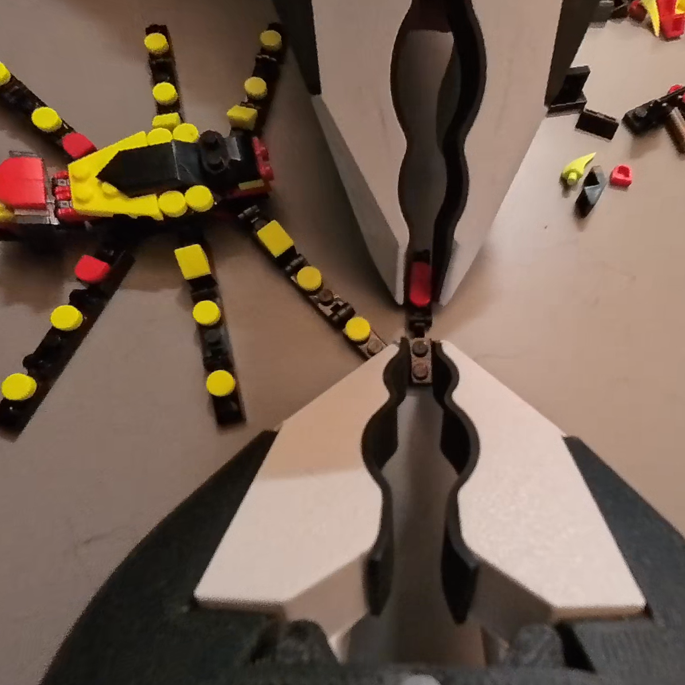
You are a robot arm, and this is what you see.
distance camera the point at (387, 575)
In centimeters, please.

7.2 cm.

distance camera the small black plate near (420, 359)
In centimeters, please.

15.1 cm.

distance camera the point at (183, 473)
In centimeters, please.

14.8 cm.

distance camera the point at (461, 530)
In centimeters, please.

6.9 cm.

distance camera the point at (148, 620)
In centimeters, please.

6.4 cm.

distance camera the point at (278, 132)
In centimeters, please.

19.1 cm.

